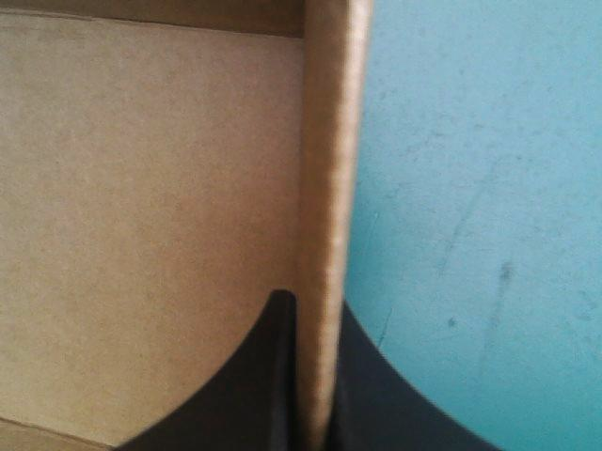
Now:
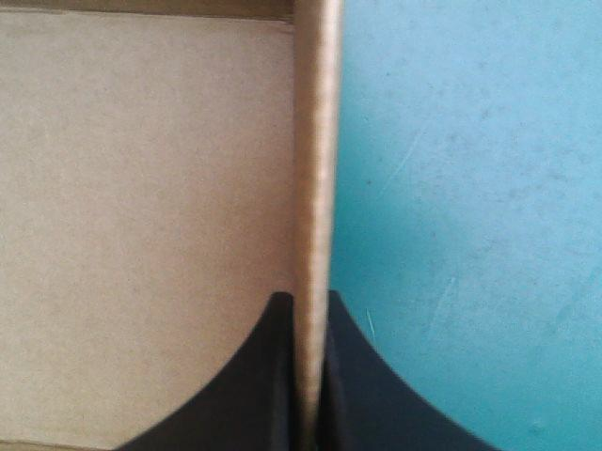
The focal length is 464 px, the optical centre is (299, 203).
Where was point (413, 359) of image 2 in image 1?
[374, 278]
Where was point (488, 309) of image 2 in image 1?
[424, 236]
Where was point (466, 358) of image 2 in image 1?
[412, 274]
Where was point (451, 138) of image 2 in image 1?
[387, 116]
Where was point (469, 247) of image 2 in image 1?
[406, 192]
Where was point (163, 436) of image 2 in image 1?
on the gripper
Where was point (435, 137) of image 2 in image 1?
[376, 116]
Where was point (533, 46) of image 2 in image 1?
[435, 50]
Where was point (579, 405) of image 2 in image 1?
[498, 303]
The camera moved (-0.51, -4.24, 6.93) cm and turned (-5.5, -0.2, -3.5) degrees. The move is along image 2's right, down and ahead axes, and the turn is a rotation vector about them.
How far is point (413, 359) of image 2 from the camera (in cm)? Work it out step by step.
Same point in image 1: (374, 278)
Lens distortion: small
Corrected for the turn = (374, 278) rotated by (5.5, 0.2, 3.5) degrees = (371, 237)
Shift in y = 237 - 359 = -122 px
Pixels from centre = 237 - 203 = 34 px
Depth = (focal length × move down - pixels from centre × move ahead) / shift = (464 × (-4.24) - 34 × 6.93) / (-122) = (-1967.36 - 235.62) / (-122) = -2202.98 / (-122) = 18.1 cm
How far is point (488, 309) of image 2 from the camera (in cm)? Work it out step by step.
Same point in image 1: (424, 236)
Lens distortion: small
Corrected for the turn = (424, 236) rotated by (5.5, 0.2, 3.5) degrees = (424, 199)
Shift in y = 199 - 309 = -110 px
Pixels from centre = 199 - 203 = -4 px
Depth = (focal length × move down - pixels from centre × move ahead) / shift = (464 × (-4.24) - (-4) × 6.93) / (-110) = (-1967.36 - (-27.72)) / (-110) = -1939.64 / (-110) = 17.6 cm
